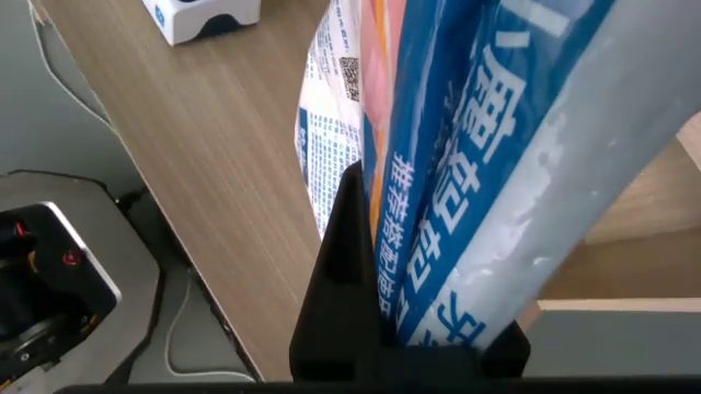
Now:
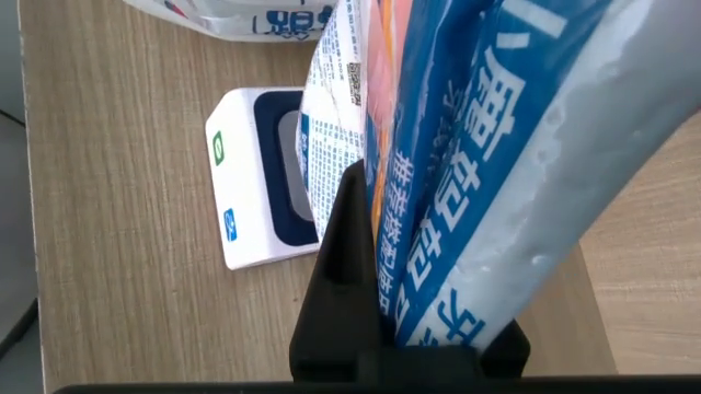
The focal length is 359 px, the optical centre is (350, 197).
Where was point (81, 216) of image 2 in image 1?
[97, 41]
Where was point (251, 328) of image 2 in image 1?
[207, 82]
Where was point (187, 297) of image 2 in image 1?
[166, 71]
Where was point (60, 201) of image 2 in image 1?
[84, 35]
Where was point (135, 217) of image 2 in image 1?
[123, 38]
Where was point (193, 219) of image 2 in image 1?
[154, 35]
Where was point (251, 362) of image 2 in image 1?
[213, 97]
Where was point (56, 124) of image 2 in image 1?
[64, 0]
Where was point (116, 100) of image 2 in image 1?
out of view
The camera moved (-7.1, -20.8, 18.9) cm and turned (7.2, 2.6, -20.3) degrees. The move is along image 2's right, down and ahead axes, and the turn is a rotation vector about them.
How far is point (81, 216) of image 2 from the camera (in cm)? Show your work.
In image 1: (97, 41)
Lens distortion: small
With the camera's turn undone = (97, 41) rotated by (-7.2, -2.6, 20.3) degrees = (149, 11)
Shift in y = 11 - 216 = -205 px
Pixels from centre = 11 - 197 = -186 px
Depth = (focal length * move down - pixels from centre * move ahead) / shift = (359 * (-20.8) - (-186) * 18.9) / (-205) = (-7467.2 - (-3515.4)) / (-205) = -3951.8 / (-205) = 19.3 cm
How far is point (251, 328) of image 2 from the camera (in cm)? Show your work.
In image 1: (207, 82)
Lens distortion: small
With the camera's turn undone = (207, 82) rotated by (-7.2, -2.6, 20.3) degrees = (234, 84)
Shift in y = 84 - 328 = -244 px
Pixels from centre = 84 - 197 = -113 px
Depth = (focal length * move down - pixels from centre * move ahead) / shift = (359 * (-20.8) - (-113) * 18.9) / (-244) = (-7467.2 - (-2135.7)) / (-244) = -5331.5 / (-244) = 21.9 cm
